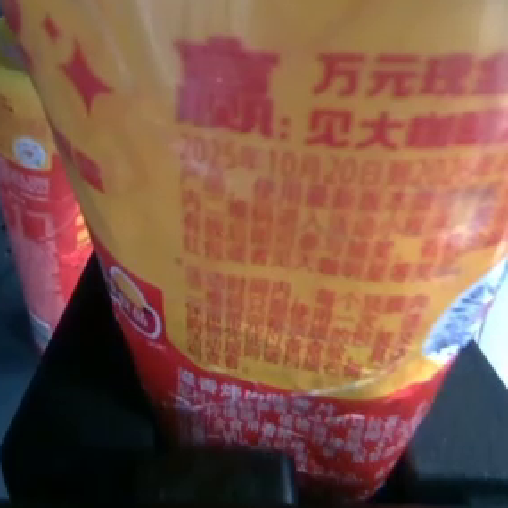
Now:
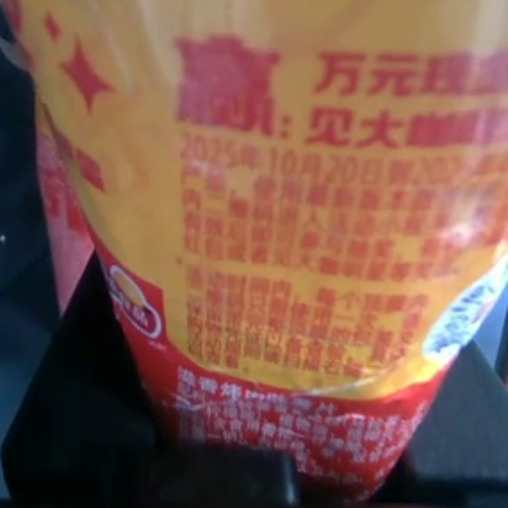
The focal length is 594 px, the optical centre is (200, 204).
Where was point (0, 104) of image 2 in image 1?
out of view
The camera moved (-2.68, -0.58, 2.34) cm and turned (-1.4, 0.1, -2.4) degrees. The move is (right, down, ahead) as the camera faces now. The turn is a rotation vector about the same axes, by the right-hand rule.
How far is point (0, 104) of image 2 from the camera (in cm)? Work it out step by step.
Same point in image 1: out of view, so can't triangulate
Estimated depth ≈ 30.4 cm
